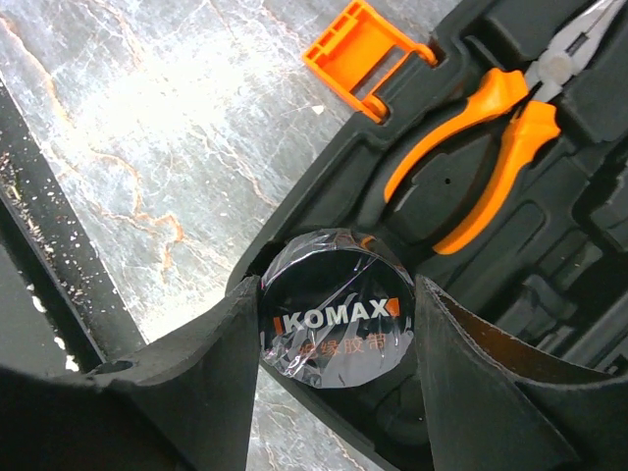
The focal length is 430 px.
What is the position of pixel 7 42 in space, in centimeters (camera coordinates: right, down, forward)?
(-13.3, -8.4, 19.4)

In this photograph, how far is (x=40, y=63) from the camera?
19.5 cm

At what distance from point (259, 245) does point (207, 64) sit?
88mm

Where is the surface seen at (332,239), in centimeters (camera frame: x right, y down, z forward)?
(0.6, 0.2, 14.4)

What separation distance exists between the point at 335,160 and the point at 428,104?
4.3cm

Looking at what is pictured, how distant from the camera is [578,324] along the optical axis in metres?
0.184

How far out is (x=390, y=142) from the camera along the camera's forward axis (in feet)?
0.548

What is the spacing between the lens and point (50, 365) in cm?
21.6

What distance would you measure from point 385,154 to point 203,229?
0.305 ft

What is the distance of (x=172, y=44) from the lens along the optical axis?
193 mm

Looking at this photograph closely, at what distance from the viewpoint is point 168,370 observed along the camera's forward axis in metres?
0.072

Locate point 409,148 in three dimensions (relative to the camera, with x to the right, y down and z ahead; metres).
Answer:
(0.040, -0.036, 0.172)

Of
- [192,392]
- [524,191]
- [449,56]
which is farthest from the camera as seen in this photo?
[524,191]

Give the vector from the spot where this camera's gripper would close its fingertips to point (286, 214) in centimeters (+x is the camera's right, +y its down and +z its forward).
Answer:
(-2.0, -2.6, 2.2)

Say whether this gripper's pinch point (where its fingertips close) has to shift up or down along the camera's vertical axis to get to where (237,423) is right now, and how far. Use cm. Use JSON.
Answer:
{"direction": "down", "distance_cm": 3.0}

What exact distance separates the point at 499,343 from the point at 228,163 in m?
0.152

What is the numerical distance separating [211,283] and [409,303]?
110 mm

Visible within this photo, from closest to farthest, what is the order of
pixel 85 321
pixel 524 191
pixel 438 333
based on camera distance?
pixel 438 333
pixel 524 191
pixel 85 321

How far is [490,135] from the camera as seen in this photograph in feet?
0.589

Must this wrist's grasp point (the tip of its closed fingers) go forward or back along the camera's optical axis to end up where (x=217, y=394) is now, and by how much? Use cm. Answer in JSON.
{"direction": "back", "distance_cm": 5.9}

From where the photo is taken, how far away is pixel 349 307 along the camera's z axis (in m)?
0.133

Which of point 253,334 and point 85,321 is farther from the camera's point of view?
point 85,321

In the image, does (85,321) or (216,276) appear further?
(85,321)

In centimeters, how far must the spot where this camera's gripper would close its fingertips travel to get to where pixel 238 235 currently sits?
7.5

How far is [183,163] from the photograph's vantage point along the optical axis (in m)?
0.201

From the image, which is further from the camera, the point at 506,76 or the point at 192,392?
the point at 506,76

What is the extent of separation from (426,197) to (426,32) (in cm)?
7.7
